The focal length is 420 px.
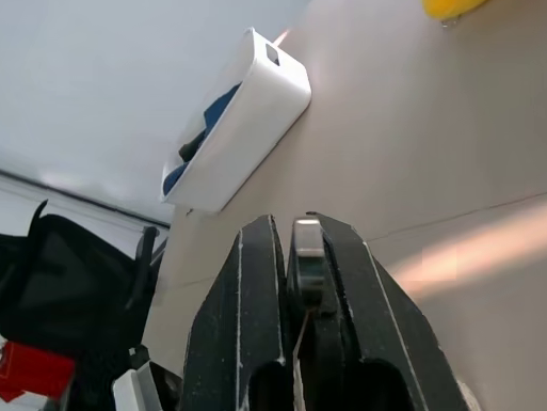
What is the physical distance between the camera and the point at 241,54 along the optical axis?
49.5cm

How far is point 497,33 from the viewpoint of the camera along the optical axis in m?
0.281

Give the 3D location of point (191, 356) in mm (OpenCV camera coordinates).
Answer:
(-12, 22, 61)

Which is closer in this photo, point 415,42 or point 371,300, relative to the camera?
point 371,300

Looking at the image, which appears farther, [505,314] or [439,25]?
[439,25]

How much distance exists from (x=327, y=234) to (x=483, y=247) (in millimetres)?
194

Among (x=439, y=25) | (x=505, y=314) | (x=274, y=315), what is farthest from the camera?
(x=439, y=25)

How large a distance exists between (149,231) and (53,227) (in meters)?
0.270

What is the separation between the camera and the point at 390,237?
30.3 centimetres

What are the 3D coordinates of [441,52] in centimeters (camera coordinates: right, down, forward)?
(12.6, -11.5, 32.0)

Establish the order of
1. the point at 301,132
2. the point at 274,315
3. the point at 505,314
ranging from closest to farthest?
the point at 274,315 → the point at 505,314 → the point at 301,132

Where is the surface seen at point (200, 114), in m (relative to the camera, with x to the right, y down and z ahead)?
(-0.098, -0.122, 0.557)

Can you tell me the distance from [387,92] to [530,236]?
0.181 metres

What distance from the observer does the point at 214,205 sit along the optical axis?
0.578m

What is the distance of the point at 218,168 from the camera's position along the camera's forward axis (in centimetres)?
51.6

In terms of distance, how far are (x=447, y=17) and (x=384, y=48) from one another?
0.076m

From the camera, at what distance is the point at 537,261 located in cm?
21.4

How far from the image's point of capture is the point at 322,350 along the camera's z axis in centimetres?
6.2

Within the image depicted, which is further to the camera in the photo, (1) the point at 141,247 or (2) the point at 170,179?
(1) the point at 141,247

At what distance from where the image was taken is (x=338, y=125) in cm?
41.3

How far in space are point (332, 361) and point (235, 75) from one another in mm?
490

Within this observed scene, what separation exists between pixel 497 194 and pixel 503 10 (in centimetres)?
13.1

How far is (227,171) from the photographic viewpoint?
1.710 ft
